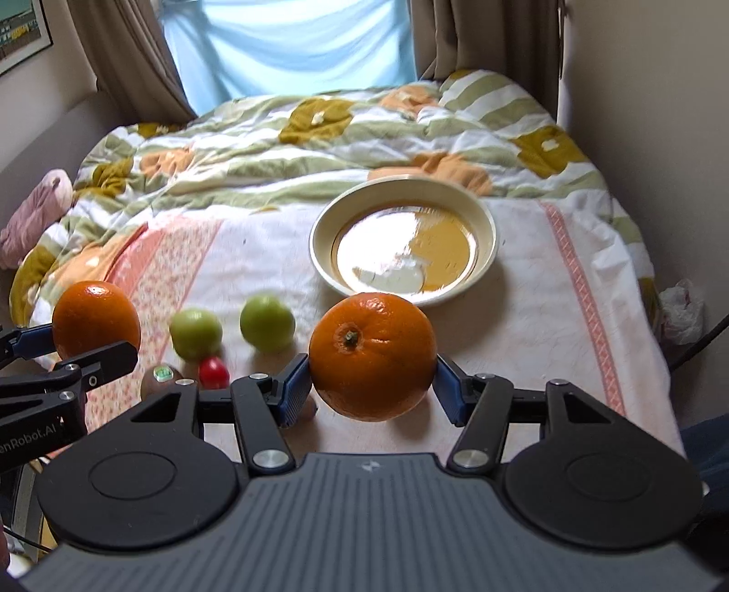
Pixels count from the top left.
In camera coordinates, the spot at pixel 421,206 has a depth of 415 millimeters.
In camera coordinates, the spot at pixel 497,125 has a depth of 926 millimeters.
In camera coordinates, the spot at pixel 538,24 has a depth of 927 millimeters.
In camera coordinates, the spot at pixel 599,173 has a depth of 628 millimeters.
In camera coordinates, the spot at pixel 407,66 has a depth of 1324 millimeters.
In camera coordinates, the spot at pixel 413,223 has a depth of 398 millimeters.
